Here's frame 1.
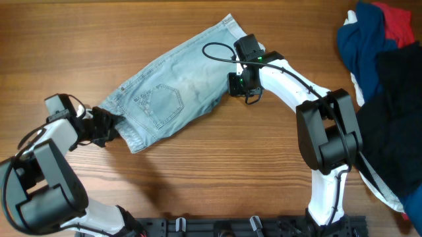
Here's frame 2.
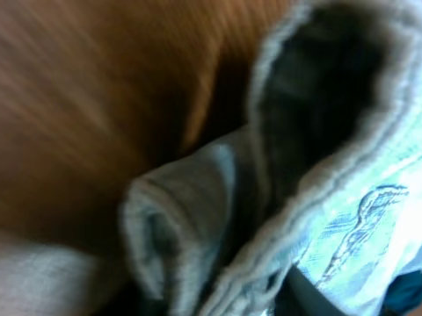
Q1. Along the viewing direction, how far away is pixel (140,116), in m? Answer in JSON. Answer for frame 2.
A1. {"result_m": 0.065}

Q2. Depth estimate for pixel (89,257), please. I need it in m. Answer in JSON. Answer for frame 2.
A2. {"result_m": 0.079}

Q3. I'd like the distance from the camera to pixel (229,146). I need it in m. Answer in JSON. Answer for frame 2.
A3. {"result_m": 0.077}

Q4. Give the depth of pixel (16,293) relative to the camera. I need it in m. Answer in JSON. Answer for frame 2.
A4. {"result_m": 0.073}

